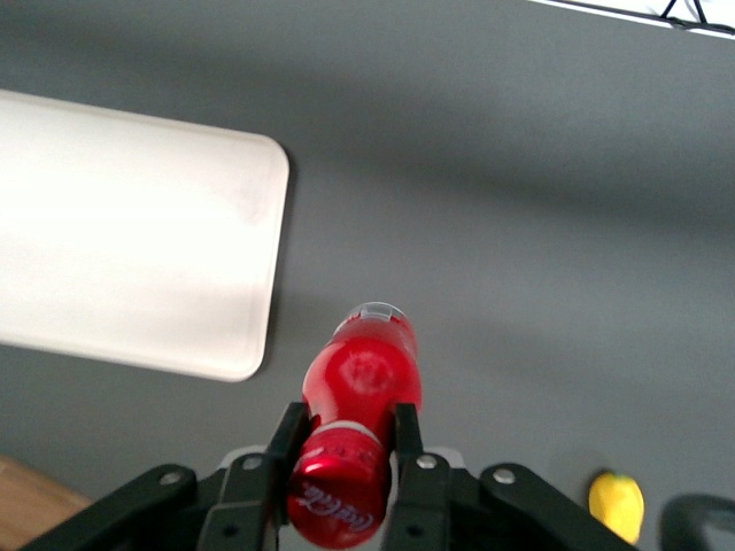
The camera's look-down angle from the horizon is 82°.
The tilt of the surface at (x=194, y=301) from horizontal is 0°.
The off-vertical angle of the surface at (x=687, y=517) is 82°.
